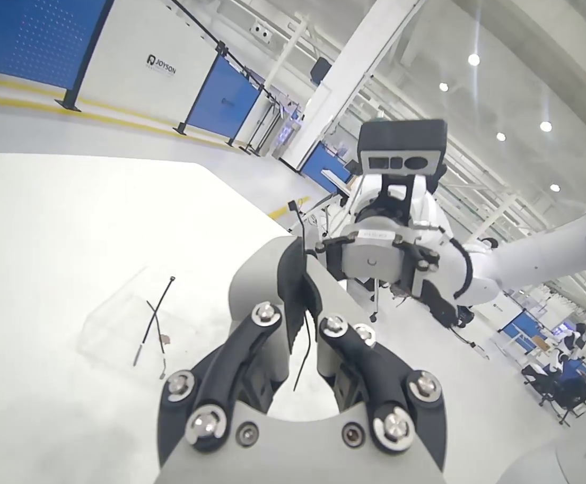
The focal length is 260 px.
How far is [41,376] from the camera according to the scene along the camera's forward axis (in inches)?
7.10

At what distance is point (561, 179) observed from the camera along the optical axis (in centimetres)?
365.7

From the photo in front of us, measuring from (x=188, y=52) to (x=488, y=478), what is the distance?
4.280m

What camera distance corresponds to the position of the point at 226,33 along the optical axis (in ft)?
14.583

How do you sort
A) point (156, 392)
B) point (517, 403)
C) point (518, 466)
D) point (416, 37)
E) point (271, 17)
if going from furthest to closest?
point (271, 17) → point (416, 37) → point (517, 403) → point (518, 466) → point (156, 392)

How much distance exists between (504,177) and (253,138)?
4.507m

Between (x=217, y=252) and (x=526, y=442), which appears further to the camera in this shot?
(x=526, y=442)

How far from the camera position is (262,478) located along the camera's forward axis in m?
0.047

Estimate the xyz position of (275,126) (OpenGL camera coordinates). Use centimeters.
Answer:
(-32.2, 214.7, -479.9)

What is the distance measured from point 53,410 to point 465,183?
571.9cm

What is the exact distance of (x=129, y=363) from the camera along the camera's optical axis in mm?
230

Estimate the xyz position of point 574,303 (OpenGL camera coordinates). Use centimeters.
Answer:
(465.4, -99.4, -369.8)

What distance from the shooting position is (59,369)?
0.630 ft

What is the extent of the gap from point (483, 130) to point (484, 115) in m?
0.280

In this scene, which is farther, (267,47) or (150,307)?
(267,47)

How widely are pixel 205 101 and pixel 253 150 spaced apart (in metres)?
1.587

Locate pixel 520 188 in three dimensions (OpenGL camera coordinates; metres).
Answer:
(3.988, 0.957, -4.234)

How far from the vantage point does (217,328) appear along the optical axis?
330mm

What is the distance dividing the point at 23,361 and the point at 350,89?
383.0 centimetres

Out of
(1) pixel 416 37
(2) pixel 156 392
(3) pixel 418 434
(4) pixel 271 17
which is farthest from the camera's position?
(4) pixel 271 17

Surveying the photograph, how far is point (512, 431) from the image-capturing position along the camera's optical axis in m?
1.962

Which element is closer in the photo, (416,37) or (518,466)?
(518,466)

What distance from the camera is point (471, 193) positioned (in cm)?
461.4
